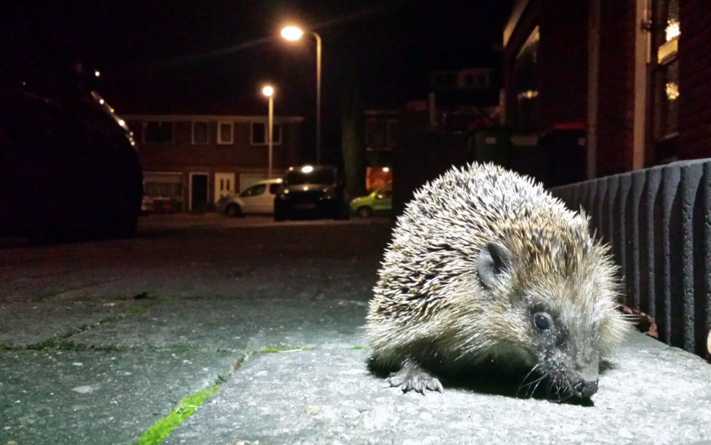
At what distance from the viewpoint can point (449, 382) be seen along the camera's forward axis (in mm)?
2279

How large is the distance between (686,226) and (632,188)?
621 mm

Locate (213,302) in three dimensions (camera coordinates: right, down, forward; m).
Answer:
(-0.87, 0.49, 3.78)

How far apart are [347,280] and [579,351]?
3.05m

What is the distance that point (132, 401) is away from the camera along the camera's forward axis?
1880 millimetres

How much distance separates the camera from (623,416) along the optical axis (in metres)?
1.80

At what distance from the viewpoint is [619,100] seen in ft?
22.6

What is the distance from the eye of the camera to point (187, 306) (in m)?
3.59

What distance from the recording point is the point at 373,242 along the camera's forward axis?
9.16 metres

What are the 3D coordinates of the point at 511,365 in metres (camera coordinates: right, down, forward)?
(0.58, 0.53, 2.28)

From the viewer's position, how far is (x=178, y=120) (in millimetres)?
38375

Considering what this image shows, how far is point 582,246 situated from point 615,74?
5523mm

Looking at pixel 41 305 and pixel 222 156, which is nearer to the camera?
pixel 41 305

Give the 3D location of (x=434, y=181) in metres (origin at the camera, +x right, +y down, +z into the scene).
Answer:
(0.40, -0.20, 3.07)

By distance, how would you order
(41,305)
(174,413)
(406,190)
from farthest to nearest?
(406,190), (41,305), (174,413)

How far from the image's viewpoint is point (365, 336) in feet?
8.86

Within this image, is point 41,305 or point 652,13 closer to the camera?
point 41,305

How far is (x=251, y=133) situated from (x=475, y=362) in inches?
1463

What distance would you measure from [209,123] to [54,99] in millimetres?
32246

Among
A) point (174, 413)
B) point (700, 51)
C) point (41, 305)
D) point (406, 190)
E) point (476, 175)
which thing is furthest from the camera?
point (406, 190)

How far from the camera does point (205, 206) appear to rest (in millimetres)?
35531

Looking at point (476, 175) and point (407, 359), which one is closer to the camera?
point (407, 359)

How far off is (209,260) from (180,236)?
156 inches
